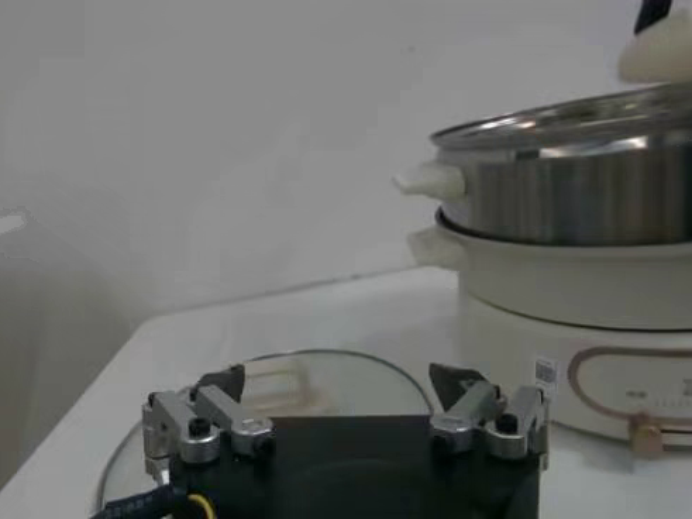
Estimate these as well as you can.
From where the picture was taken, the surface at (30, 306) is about 29.0 inches away.
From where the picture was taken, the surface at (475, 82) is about 26.9 inches away.
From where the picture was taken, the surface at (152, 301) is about 29.4 inches away.
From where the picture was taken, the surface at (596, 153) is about 10.6 inches away.
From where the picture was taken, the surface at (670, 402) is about 11.7 inches away.
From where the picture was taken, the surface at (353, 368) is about 19.0 inches away.
